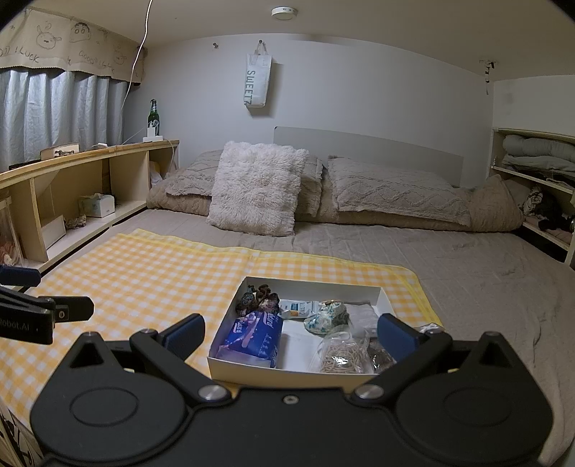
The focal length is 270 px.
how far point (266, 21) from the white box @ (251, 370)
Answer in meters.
roughly 1.438 m

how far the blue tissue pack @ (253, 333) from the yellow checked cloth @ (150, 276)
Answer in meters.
roughly 0.403 m

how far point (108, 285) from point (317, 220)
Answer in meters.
roughly 0.856 m

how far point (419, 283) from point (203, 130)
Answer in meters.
roughly 1.327 m

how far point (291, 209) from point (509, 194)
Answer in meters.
roughly 1.258 m

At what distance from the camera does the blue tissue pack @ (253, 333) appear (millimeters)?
roughly 400 mm

